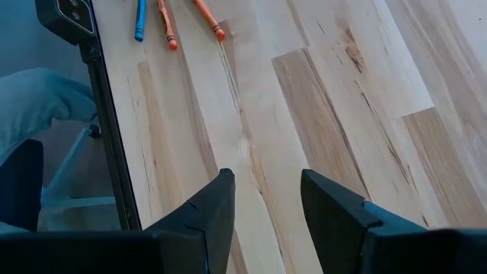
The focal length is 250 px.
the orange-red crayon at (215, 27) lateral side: left
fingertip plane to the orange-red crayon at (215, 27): 20 cm
